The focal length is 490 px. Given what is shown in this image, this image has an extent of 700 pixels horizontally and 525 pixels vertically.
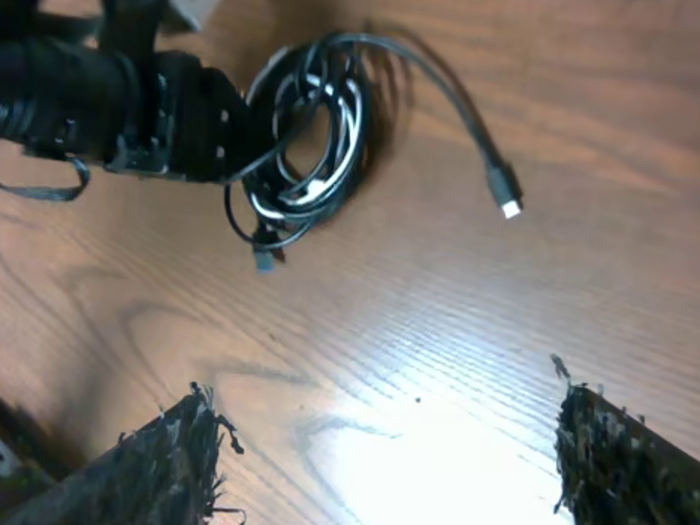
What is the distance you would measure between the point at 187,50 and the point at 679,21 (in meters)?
0.356

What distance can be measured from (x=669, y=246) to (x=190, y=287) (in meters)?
0.338

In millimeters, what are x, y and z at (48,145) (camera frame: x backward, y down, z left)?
(-233, -55, 140)

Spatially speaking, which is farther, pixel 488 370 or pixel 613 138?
pixel 488 370

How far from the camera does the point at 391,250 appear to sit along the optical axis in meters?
0.310

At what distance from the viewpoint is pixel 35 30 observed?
0.220m

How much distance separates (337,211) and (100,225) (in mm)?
263

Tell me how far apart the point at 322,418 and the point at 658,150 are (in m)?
0.260

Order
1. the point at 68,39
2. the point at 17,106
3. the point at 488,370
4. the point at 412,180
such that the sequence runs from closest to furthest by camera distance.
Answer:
the point at 17,106, the point at 68,39, the point at 488,370, the point at 412,180

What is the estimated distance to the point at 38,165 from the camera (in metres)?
0.526

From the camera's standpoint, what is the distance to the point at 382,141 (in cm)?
31.6

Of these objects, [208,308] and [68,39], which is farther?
[208,308]

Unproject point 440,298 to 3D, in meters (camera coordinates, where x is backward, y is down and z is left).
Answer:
(-0.293, 0.022, -0.055)

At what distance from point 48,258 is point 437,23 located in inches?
17.56

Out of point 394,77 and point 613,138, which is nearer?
point 613,138

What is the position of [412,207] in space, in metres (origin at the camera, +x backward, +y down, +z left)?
(-0.303, -0.035, -0.040)

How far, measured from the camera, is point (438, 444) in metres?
0.292

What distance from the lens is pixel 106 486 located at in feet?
0.231

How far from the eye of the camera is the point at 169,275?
1.370 ft

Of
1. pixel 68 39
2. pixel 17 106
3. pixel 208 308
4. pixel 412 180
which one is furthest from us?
pixel 208 308

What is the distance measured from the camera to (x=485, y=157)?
0.278 m

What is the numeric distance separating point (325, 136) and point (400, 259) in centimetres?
10.3

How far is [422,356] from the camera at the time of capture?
298 mm
